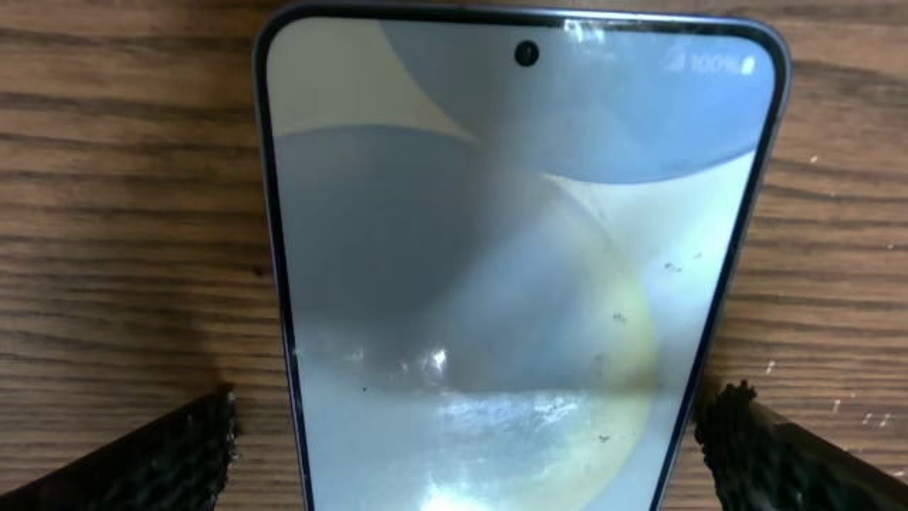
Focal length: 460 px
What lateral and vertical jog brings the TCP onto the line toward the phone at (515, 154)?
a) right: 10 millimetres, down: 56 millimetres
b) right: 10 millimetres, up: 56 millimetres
b) right: 10 millimetres, up: 56 millimetres

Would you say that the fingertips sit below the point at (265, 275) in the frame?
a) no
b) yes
b) yes

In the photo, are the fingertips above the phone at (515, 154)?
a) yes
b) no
b) no

